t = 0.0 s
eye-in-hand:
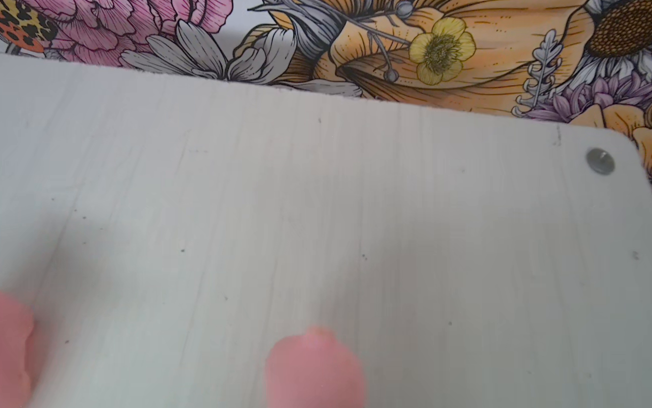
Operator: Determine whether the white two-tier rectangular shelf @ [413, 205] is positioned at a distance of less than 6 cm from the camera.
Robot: no
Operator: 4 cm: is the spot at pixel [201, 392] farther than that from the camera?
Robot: yes
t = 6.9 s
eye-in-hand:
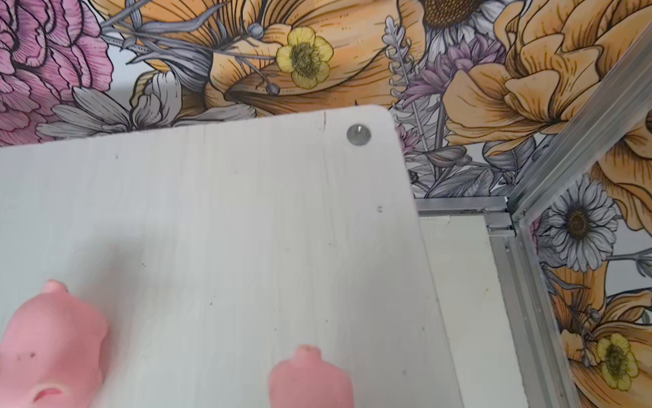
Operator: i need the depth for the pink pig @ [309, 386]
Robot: 8.0 cm from the camera.
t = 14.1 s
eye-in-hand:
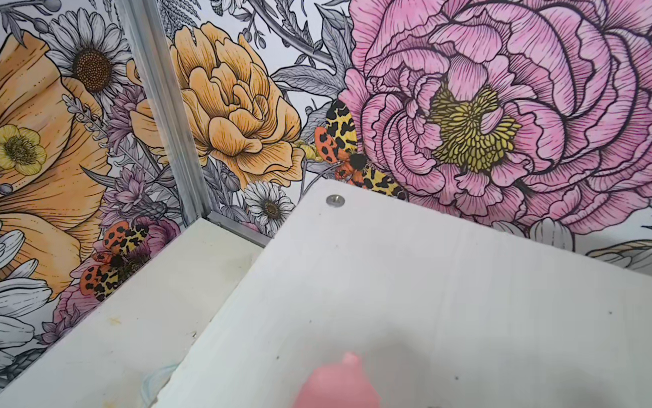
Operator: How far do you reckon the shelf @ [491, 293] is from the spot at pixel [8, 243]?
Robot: Just about 59.6 cm.
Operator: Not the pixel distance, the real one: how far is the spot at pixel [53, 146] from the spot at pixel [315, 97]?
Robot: 37.6 cm
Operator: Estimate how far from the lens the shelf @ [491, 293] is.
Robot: Somewhere near 16.8 cm.
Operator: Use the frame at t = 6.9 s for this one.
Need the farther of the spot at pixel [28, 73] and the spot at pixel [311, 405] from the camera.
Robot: That's the spot at pixel [28, 73].
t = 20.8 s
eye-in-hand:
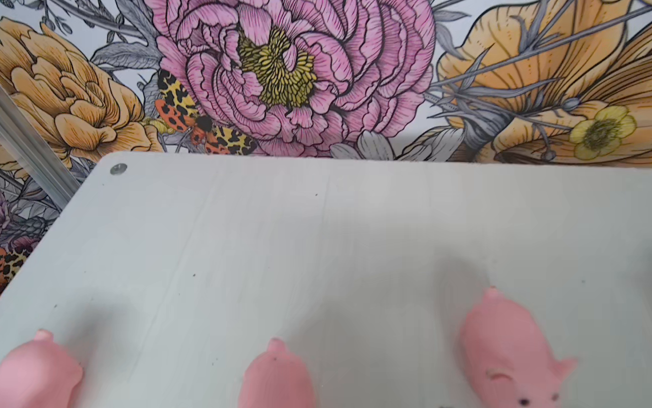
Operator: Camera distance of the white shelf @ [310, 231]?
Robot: Maybe 19.9 cm.
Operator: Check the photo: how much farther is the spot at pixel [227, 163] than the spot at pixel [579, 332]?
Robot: Roughly 8.8 cm farther from the camera.
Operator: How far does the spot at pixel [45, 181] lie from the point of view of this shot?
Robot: I'd estimate 63.5 cm.
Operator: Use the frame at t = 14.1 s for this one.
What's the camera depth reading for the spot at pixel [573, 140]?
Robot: 34.4 cm or so.
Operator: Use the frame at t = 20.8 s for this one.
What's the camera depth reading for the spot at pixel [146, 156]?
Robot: Roughly 25.1 cm.
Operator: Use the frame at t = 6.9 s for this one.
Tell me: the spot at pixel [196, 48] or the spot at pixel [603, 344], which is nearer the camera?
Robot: The spot at pixel [196, 48] is closer.
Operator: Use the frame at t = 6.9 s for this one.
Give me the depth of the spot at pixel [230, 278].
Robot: It's about 14.1 cm away.
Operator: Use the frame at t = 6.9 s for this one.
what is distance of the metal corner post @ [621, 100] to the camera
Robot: 38.9 cm, roughly.
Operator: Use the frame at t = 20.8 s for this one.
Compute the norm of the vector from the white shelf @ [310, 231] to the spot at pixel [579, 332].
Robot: That's roughly 13.9 cm.
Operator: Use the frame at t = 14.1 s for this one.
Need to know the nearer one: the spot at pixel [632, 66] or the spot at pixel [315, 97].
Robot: The closer one is the spot at pixel [632, 66].
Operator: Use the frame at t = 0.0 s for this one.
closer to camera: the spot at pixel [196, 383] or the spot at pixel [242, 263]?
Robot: The spot at pixel [196, 383] is closer to the camera.
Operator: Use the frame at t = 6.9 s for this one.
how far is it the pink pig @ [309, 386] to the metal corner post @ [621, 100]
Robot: About 47.0 cm apart.
